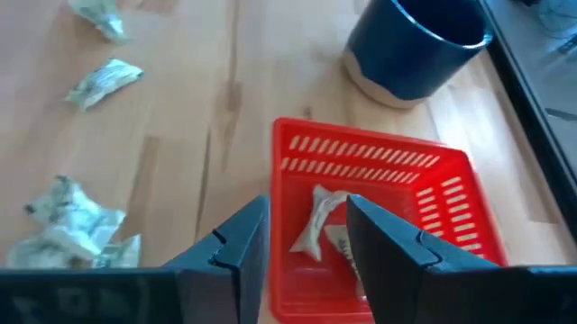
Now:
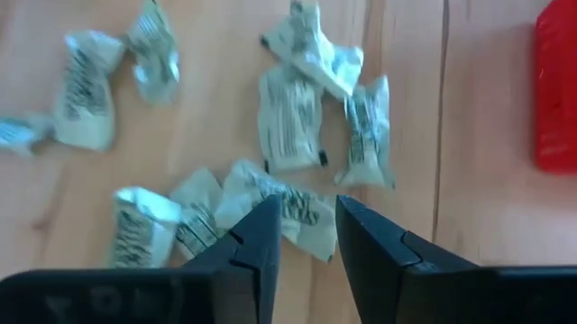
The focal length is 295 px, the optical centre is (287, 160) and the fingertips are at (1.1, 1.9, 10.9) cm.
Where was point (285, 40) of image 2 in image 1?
[47, 210]
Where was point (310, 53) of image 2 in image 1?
[61, 226]
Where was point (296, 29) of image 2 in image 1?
[55, 201]
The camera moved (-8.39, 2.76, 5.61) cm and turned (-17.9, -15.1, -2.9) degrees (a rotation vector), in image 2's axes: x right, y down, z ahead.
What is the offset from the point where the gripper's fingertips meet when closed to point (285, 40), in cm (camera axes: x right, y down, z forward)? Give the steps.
Same point in image 1: (47, 210)
Lens distortion: small
Without the rotation = (47, 210) rotated by (17.9, 15.1, 2.9) degrees = (156, 107)
Shift in x = 156 − 285 = -129 px
Pixels from centre = 156 − 287 = -131 px
Depth = (focal length × move right − pixels from centre × move ahead) / shift = (295 × (-8.39) − (-131) × 5.61) / (-129) = (-2475.05 − (-734.91)) / (-129) = -1740.14 / (-129) = 13.5 cm
Right of the camera = (x − centre x) × depth / focal length = (285 − 287) × 13.5 / 295 = -0.1 cm
Down from the camera = (y − centre y) × depth / focal length = (40 − 160) × 13.5 / 295 = -5.5 cm
From the fingertips = (right, down, depth) − fingertips = (-0.1, -5.5, 13.5) − (1.1, 1.9, 10.9) = (-1.2, -7.4, 2.6) cm
Between the fingers? no
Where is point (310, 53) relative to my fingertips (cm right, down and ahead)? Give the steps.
Same point in image 1: (61, 226)
Lens distortion: small
Without the rotation = (61, 226) rotated by (17.9, 15.1, 2.9) degrees = (168, 122)
Shift in x = 168 − 310 = -142 px
Pixels from centre = 168 − 287 = -119 px
Depth = (focal length × move right − pixels from centre × move ahead) / shift = (295 × (-8.39) − (-119) × 5.61) / (-142) = (-2475.05 − (-667.59)) / (-142) = -1807.46 / (-142) = 12.7 cm
Right of the camera = (x − centre x) × depth / focal length = (310 − 287) × 12.7 / 295 = 1.0 cm
Down from the camera = (y − centre y) × depth / focal length = (53 − 160) × 12.7 / 295 = -4.6 cm
From the fingertips = (right, down, depth) − fingertips = (1.0, -4.6, 12.7) − (1.1, 1.9, 10.9) = (-0.1, -6.5, 1.8) cm
Between the fingers? no
